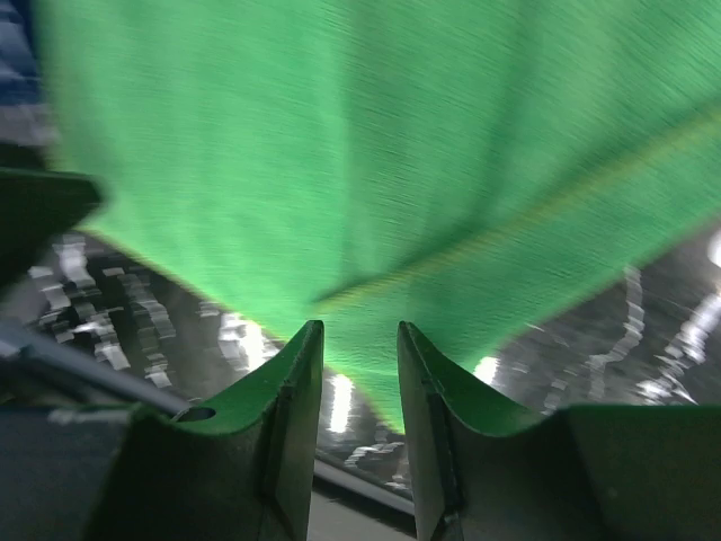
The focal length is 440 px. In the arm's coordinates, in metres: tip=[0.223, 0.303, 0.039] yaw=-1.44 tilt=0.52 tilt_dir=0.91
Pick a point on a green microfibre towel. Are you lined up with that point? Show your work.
Green microfibre towel: pixel (448, 166)
Spot straight below the gripper: (389, 289)
Offset right in the picture ≈ 0.019 m
Offset up in the picture ≈ 0.051 m
Picture right, in the arm's axes = (cos(yaw), sin(yaw)) = (cos(-1.44), sin(-1.44)) = (0.130, -0.991)
Picture up, in the arm's axes = (-sin(yaw), cos(yaw)) = (0.991, 0.130)
Move = offset right × picture right + offset up × picture up = 0.019 × (0.130, -0.991) + 0.051 × (0.991, 0.130) = (0.053, -0.012) m
New position = tip + move = (0.223, 0.303) + (0.053, -0.012) = (0.276, 0.291) m
Length of the move = √(0.053² + (-0.012)²) = 0.054 m
Lined up (within 0.02 m)? 0.054 ≥ 0.02, so no
